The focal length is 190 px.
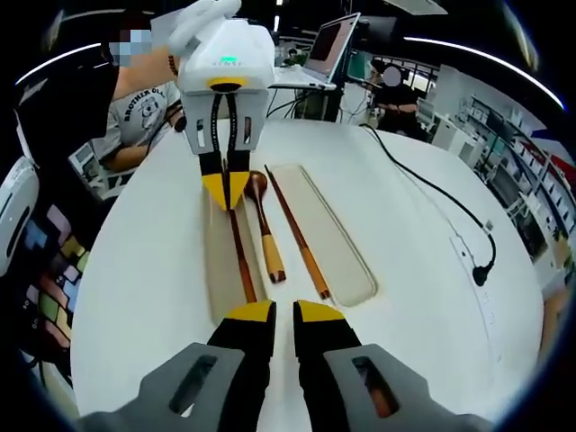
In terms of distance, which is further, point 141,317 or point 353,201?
point 353,201

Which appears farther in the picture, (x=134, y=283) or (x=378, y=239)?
(x=378, y=239)

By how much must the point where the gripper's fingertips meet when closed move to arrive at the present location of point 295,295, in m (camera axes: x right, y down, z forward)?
(-0.002, 0.020, 0.040)

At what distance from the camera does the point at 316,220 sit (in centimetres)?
23.7

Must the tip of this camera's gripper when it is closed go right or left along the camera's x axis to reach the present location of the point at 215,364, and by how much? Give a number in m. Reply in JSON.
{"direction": "left", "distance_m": 0.035}

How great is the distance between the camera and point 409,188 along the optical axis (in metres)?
0.317

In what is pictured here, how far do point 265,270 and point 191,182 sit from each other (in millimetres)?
187

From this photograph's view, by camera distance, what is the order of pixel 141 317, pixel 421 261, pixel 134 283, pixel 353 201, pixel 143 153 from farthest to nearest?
pixel 143 153
pixel 353 201
pixel 421 261
pixel 134 283
pixel 141 317

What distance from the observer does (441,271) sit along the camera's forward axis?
0.191 m

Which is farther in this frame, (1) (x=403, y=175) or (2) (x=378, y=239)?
(1) (x=403, y=175)

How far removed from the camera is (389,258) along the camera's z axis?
20.4 cm

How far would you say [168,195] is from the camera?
0.243 metres

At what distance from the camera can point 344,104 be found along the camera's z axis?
1.559 m

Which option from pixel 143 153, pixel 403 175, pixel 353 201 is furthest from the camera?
pixel 143 153

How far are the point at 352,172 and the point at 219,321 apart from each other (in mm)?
312

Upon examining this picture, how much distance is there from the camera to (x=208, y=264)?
0.180 m

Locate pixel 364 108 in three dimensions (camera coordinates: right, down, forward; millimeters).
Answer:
(825, -1125, 1636)

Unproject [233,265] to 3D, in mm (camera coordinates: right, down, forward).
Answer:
(-54, 51, 183)

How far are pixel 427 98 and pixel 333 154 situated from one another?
5.631m

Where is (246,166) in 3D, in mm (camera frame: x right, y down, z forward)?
(-41, -50, 186)

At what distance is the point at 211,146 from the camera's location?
16.4 centimetres

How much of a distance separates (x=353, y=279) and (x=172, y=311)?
0.185 meters

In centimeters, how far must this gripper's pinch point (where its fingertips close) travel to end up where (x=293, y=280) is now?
5.2

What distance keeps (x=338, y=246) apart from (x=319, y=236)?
0.086 feet

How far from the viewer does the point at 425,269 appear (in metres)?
0.194

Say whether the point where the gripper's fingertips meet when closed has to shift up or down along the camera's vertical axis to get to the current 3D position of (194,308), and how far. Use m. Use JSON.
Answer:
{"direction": "down", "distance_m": 0.031}

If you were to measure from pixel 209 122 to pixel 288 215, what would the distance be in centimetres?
14.3
